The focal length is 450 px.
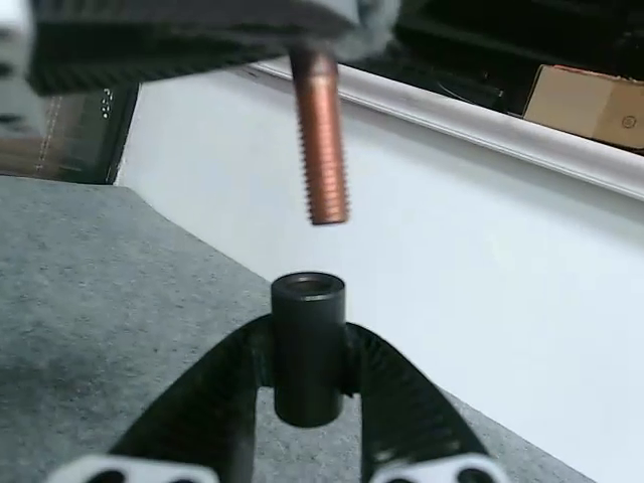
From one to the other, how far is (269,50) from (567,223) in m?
0.380

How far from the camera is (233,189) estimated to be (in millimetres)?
615

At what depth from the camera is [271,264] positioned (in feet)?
1.913

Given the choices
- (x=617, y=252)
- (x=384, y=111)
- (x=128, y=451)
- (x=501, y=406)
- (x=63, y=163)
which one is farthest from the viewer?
(x=63, y=163)

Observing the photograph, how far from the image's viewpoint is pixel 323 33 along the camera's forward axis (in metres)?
0.099

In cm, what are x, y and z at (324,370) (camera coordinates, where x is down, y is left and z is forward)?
(3.3, 0.2, 11.5)

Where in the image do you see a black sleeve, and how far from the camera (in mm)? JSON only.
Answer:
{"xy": [309, 343], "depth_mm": 113}

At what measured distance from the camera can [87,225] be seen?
0.493 meters

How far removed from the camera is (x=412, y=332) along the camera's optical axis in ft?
1.602

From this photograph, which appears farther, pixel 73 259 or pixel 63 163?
pixel 63 163

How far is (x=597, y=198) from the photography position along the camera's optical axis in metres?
0.394

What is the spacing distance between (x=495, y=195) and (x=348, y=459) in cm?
27.5

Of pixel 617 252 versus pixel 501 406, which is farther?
pixel 501 406

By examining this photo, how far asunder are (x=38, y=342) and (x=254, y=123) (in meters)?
0.382

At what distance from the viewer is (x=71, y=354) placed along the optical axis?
0.297 m

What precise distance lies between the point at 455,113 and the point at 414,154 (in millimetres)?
60

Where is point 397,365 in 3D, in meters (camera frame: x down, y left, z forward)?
(0.029, -0.015, 0.105)

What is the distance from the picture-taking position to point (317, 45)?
9.9 centimetres
